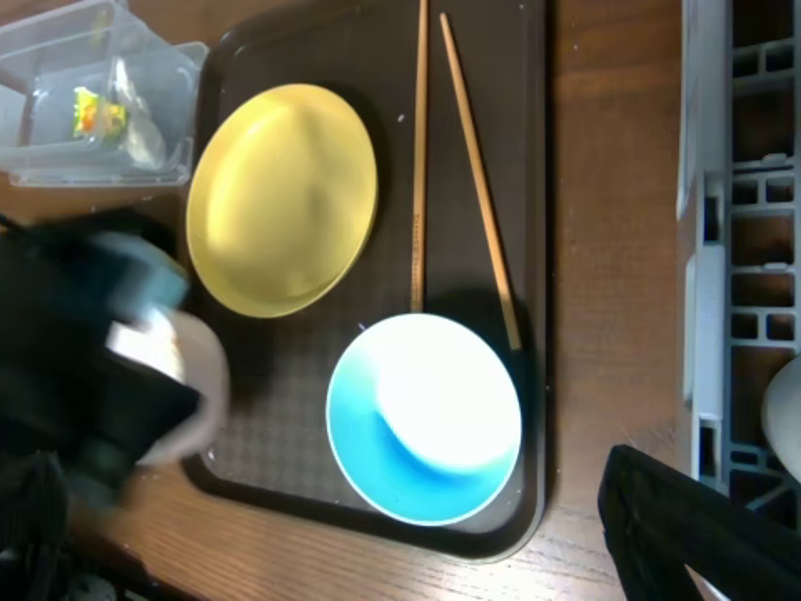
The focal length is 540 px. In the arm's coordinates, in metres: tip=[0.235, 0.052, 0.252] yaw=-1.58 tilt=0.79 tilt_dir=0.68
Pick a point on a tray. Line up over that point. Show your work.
Tray: pixel (336, 44)
Going straight down, the gripper lands at: (566, 416)
Offset right in the image ≈ -0.152 m
Offset up in the image ≈ 0.283 m
Image right, in the arm's axes = (cos(yaw), sin(yaw)) = (cos(-1.58), sin(-1.58)) = (-0.009, -1.000)
Image up, in the arm's axes = (-sin(yaw), cos(yaw)) = (1.000, -0.009)
Move = offset right · image right + offset up · image up = -0.152 · (-0.009, -1.000) + 0.283 · (1.000, -0.009) = (0.284, 0.149) m
Target = tip + move = (0.235, 0.052) + (0.284, 0.149) = (0.519, 0.201) m
Distance to move = √(0.284² + 0.149²) = 0.321 m
Lined up before the move (within 0.02 m)? 0.321 ≥ 0.02, so no
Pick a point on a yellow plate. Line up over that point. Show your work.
Yellow plate: pixel (281, 211)
Going straight down, the gripper lands at: (566, 416)
Offset right in the image ≈ -0.205 m
Offset up in the image ≈ 0.155 m
Image right, in the arm's axes = (cos(yaw), sin(yaw)) = (cos(-1.58), sin(-1.58)) = (-0.009, -1.000)
Image up, in the arm's axes = (-sin(yaw), cos(yaw)) = (1.000, -0.009)
Move = offset right · image right + offset up · image up = -0.205 · (-0.009, -1.000) + 0.155 · (1.000, -0.009) = (0.157, 0.204) m
Target = tip + move = (0.235, 0.052) + (0.157, 0.204) = (0.392, 0.256) m
Distance to move = √(0.157² + 0.204²) = 0.257 m
Lined up before the move (within 0.02 m)? 0.257 ≥ 0.02, so no
